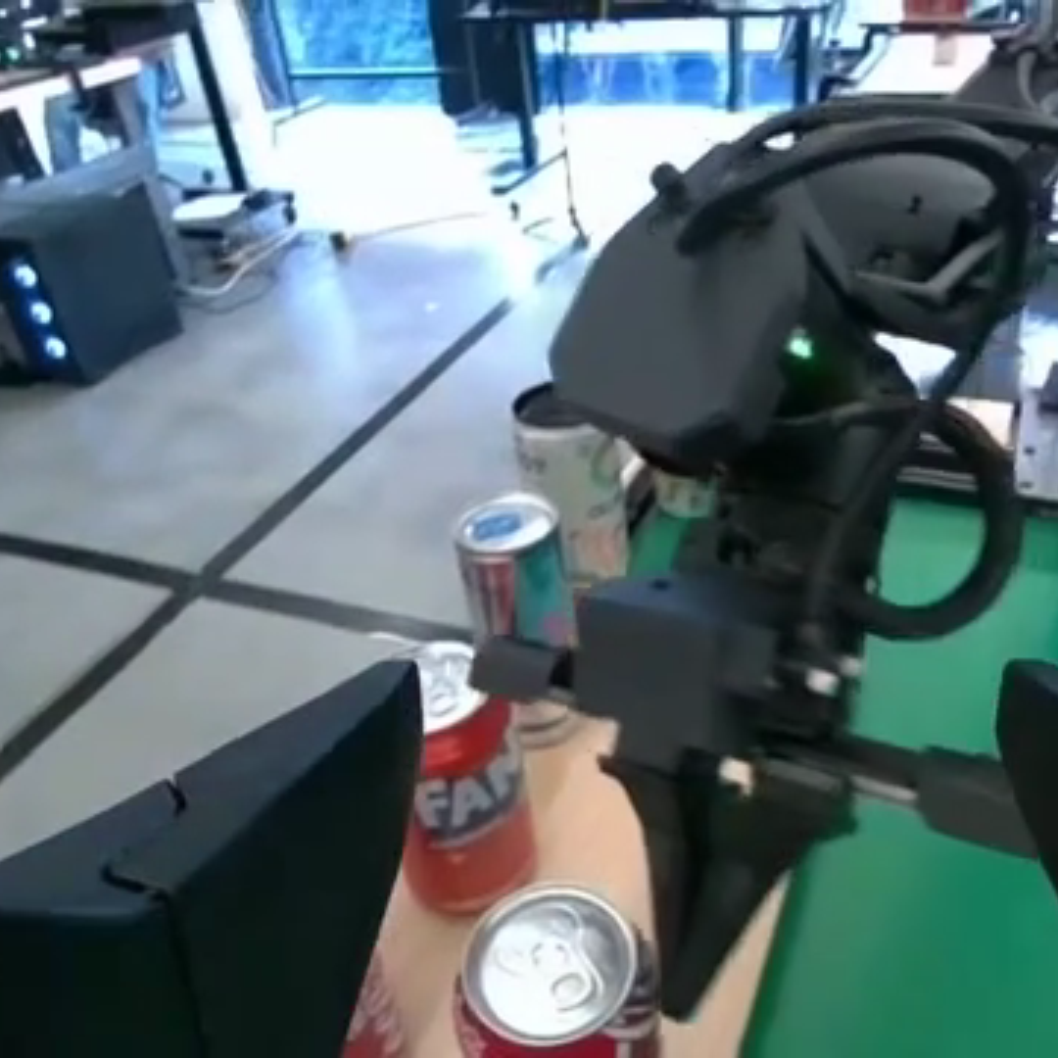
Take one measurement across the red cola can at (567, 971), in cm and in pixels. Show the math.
Physical span ≈ 6.1 cm
Edges: (459, 971), (656, 971)
Span in the image = 656 − 459 = 197 px
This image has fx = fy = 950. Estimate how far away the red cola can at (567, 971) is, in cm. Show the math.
Distance from the camera = focal length × physical span ÷ span in the image = 950 × 6.1 ÷ 197 = 29.4 cm
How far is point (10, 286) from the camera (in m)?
2.830
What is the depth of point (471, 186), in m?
4.326
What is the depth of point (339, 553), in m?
2.136
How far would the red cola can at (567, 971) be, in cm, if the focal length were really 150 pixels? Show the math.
Distance from the camera = focal length × physical span ÷ span in the image = 150 × 6.1 ÷ 197 = 4.6 cm
